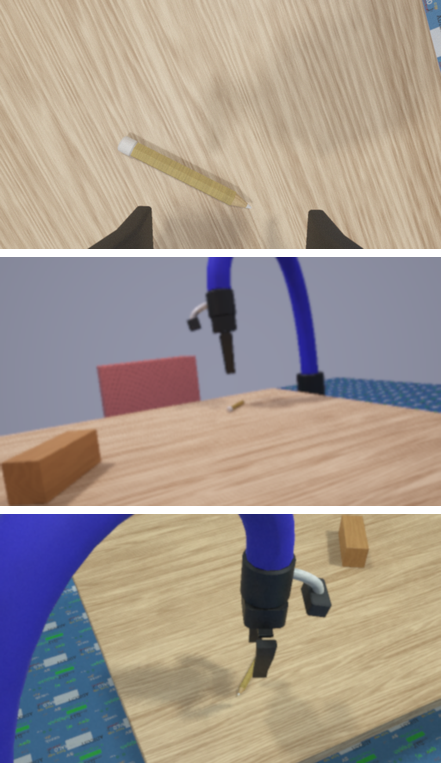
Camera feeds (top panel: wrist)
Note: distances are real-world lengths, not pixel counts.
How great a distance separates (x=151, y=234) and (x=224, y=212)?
0.299ft

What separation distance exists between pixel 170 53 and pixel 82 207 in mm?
126

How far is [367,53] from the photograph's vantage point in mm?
173

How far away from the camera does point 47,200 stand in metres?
0.207

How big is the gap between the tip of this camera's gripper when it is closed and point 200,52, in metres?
0.108

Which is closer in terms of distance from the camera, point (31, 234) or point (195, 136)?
point (195, 136)

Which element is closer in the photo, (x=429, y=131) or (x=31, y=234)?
(x=429, y=131)

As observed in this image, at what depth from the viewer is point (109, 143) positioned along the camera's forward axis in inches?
7.68

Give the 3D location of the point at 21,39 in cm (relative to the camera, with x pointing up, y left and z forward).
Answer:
(5.4, 12.5, 18.3)

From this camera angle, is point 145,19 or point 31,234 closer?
point 145,19

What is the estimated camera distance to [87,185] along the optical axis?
203 millimetres

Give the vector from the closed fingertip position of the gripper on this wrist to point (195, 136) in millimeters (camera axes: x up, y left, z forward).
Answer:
(35, 19, 73)

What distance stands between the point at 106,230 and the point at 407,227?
0.689 feet

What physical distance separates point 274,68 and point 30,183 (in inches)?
7.31

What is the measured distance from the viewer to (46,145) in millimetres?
198

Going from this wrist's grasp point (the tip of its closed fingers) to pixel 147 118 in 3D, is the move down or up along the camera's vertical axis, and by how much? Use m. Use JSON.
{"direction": "up", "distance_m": 0.047}

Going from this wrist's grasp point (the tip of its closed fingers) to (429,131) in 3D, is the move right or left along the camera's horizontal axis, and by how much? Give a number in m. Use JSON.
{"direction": "right", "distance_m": 0.127}

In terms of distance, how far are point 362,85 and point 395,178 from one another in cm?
6.6

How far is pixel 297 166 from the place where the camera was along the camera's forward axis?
191 mm

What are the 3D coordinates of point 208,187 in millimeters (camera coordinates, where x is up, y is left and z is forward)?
(-41, 8, 187)

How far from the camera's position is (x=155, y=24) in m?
0.176

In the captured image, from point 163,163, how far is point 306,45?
0.115 metres

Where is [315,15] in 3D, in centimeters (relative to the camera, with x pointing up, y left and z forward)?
(6.4, -5.6, 17.0)

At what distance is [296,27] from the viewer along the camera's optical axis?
0.565ft

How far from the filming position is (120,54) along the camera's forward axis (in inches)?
7.15
